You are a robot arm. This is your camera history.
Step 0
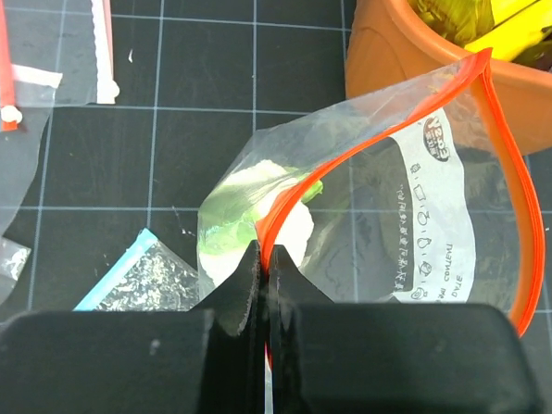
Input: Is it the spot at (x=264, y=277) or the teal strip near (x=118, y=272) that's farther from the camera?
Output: The teal strip near (x=118, y=272)
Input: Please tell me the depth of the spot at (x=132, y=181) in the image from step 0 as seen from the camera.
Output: Roughly 36.4 cm
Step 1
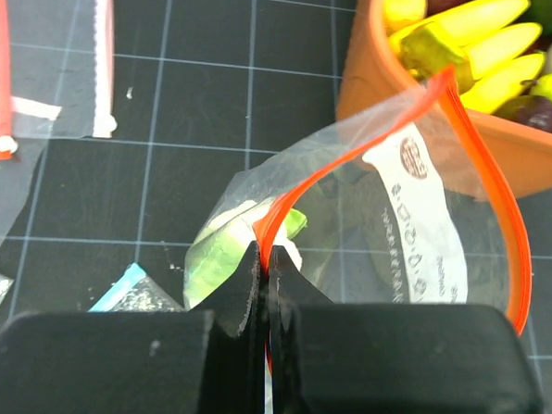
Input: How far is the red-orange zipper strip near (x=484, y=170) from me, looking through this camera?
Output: Roughly 15.7 cm
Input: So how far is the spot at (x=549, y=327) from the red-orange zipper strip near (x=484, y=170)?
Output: Roughly 35.3 cm
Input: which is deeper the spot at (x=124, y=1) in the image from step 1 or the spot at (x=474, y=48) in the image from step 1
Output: The spot at (x=124, y=1) in the image from step 1
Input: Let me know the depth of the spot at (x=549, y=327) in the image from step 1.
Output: Roughly 39.7 cm
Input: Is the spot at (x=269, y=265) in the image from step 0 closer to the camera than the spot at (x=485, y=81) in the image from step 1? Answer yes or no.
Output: Yes
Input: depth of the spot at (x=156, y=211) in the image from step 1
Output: Roughly 36.9 cm
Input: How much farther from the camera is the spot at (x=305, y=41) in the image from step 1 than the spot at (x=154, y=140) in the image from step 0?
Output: 8.2 cm
